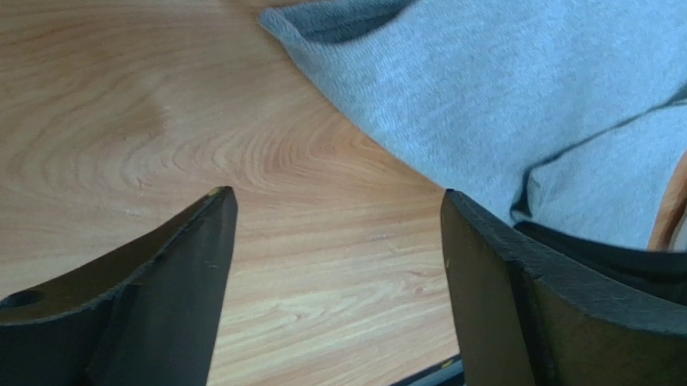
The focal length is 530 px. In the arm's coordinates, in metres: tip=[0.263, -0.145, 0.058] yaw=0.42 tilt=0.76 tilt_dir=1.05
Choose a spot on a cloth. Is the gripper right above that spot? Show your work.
Cloth: pixel (536, 68)
Where the gripper would land: (249, 136)
Offset right in the picture ≈ 0.167 m
Offset up in the picture ≈ -0.008 m, after correcting for the viewing angle (in raw pixels, the point is above the landing spot)
Picture right, in the arm's axes = (cos(yaw), sin(yaw)) = (cos(0.42), sin(0.42)) = (0.913, 0.408)
Picture up, in the arm's axes = (-sin(yaw), cos(yaw)) = (-0.408, 0.913)
Move = offset right × picture right + offset up × picture up = 0.167 × (0.913, 0.408) + (-0.008) × (-0.408, 0.913) = (0.156, 0.061) m
New position = tip + move = (0.263, -0.145) + (0.156, 0.061) = (0.419, -0.084) m
Length of the move = √(0.156² + 0.061²) = 0.168 m
Lined up (within 0.02 m)? 0.168 ≥ 0.02, so no
